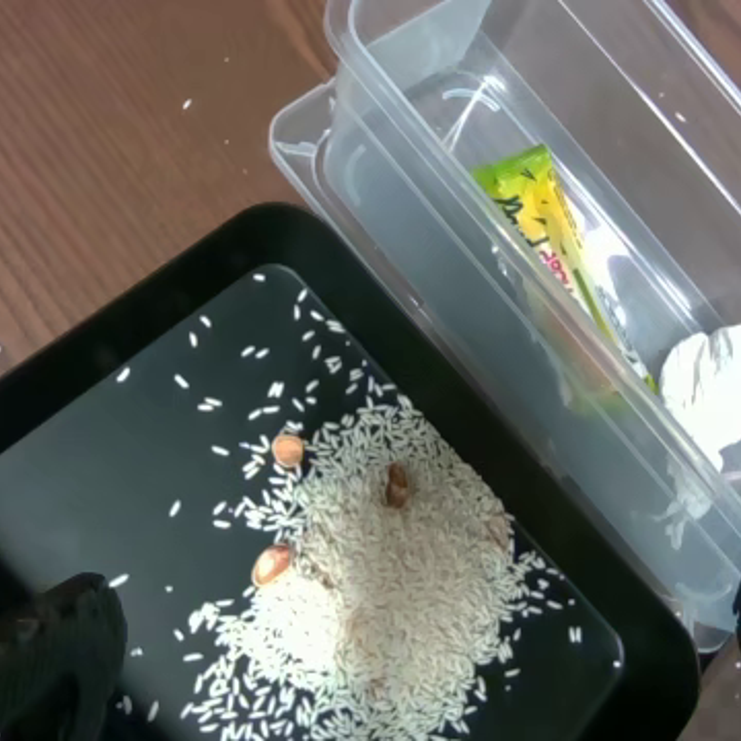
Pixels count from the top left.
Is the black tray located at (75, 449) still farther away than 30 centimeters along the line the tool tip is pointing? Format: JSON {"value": false}
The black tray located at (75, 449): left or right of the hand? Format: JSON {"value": "left"}
